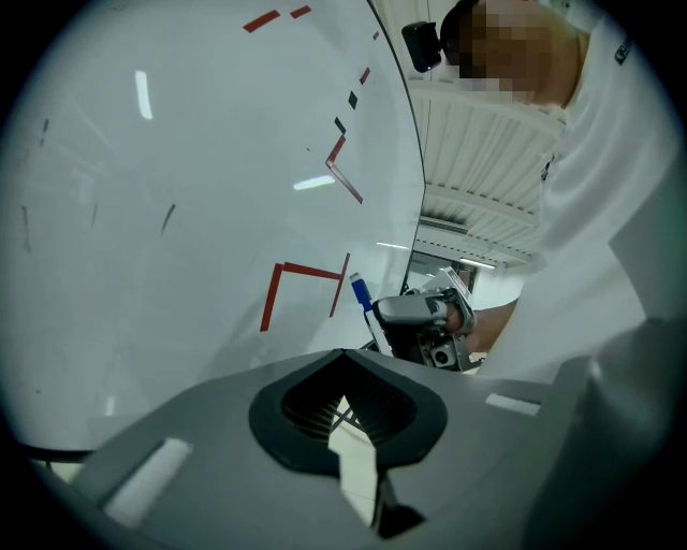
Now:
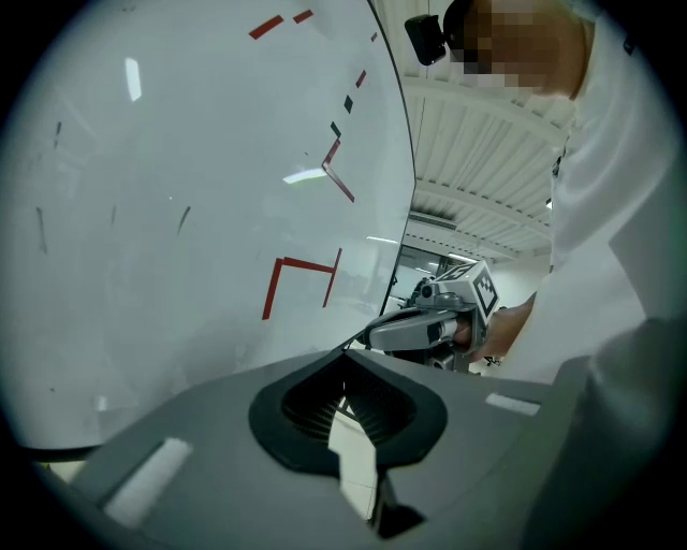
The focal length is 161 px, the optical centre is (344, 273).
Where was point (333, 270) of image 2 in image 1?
[340, 276]
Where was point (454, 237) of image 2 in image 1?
[465, 242]
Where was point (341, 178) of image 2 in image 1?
[348, 178]
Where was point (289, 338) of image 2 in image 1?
[292, 350]
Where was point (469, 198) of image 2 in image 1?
[480, 201]
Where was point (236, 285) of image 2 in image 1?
[231, 293]
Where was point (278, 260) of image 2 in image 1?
[278, 265]
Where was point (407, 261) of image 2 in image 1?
[418, 267]
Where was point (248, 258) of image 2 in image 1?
[244, 263]
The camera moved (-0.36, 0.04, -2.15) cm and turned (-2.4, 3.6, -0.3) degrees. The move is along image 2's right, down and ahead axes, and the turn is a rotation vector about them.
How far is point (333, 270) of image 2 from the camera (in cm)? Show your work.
Match in image 1: (340, 276)
Lens distortion: small
Without the rotation = (340, 276) rotated by (2.4, -3.6, 0.3) degrees = (330, 269)
Parallax in x = 330 − 333 = -3 px, too small to triangulate
Depth by eye ≈ 31.3 cm
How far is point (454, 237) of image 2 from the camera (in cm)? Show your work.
Match in image 1: (465, 242)
Lens distortion: too large to triangulate
Depth by eye ≈ 345.0 cm
